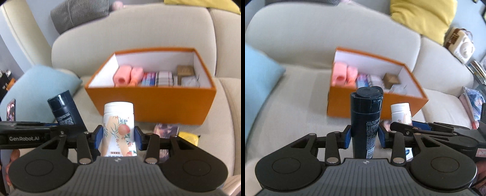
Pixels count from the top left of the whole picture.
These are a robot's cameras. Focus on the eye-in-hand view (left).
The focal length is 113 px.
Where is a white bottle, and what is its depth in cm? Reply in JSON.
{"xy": [119, 128], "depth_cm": 12.0}
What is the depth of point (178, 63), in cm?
32.3
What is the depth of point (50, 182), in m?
0.037
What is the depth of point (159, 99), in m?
0.214
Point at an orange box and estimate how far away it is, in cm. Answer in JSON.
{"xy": [150, 103], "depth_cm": 23.2}
